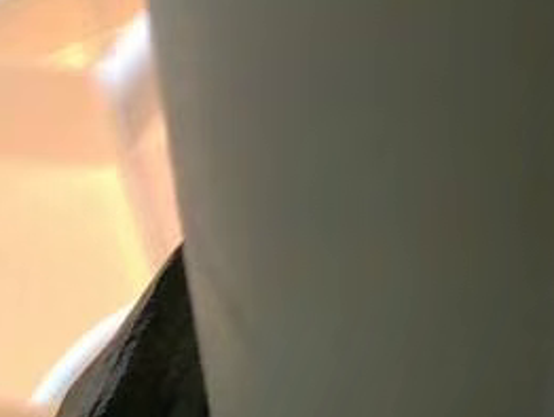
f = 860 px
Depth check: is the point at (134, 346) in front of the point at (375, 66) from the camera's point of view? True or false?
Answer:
false
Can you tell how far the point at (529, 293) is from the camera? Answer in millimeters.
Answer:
about 51 mm
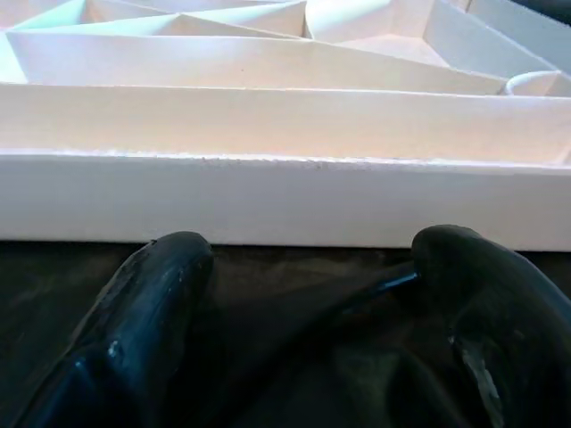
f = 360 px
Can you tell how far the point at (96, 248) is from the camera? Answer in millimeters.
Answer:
about 119 mm
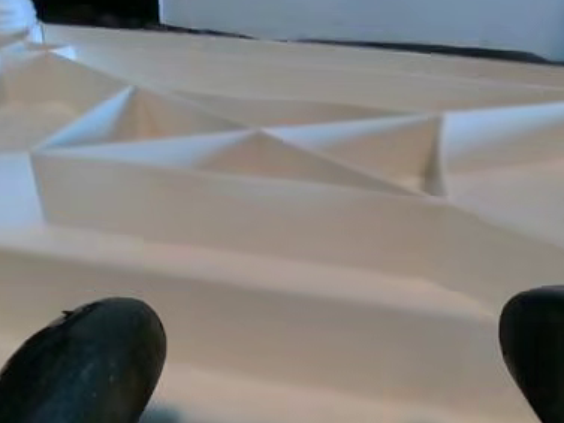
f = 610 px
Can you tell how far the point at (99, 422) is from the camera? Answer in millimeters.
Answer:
about 73 mm
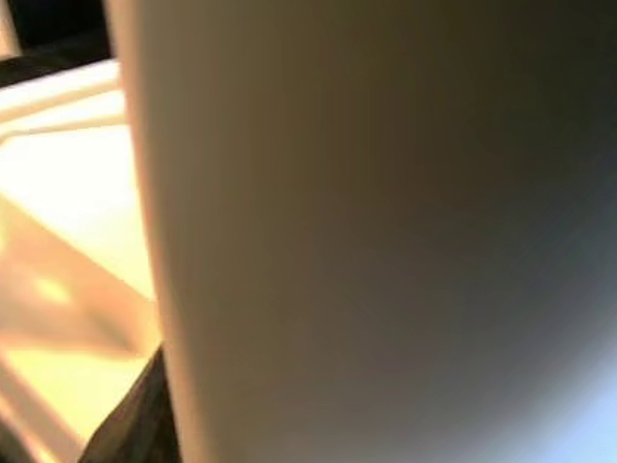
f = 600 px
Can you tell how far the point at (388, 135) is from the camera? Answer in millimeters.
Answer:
about 43 mm
